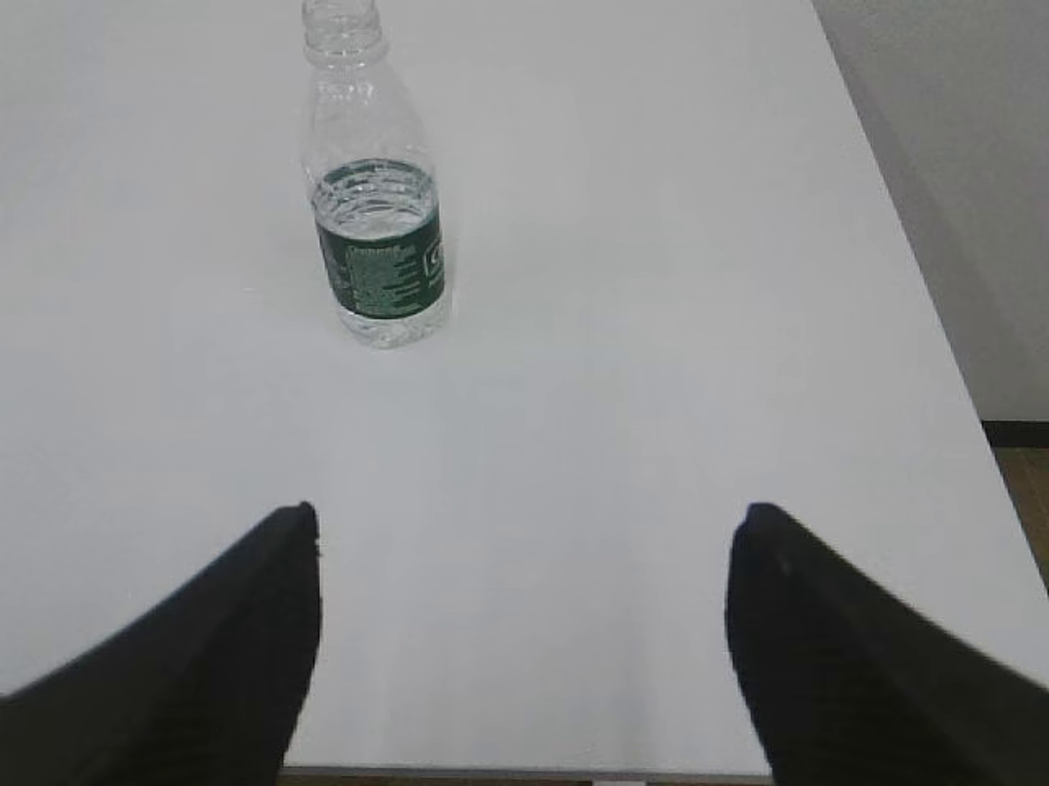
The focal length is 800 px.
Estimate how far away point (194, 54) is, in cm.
58.1
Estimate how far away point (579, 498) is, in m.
0.374
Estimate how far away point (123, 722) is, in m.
0.067
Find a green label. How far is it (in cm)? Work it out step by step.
Position in the image: (390, 277)
Edge pixels: (328, 275), (443, 261)
Size in pixels = √((443 - 328)² + (275 - 261)²) = 116 px
Actual size ≈ 5.6 cm
Depth = focal length · actual size / size in pixels = 800 · 5.6 / 116 = 38.6 cm
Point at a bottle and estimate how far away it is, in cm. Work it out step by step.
Position in the image: (366, 159)
Edge pixels: (307, 183), (429, 155)
Size in pixels = √((429 - 307)² + (183 - 155)²) = 125 px
Actual size ≈ 5.4 cm
Depth = focal length · actual size / size in pixels = 800 · 5.4 / 125 = 34.6 cm
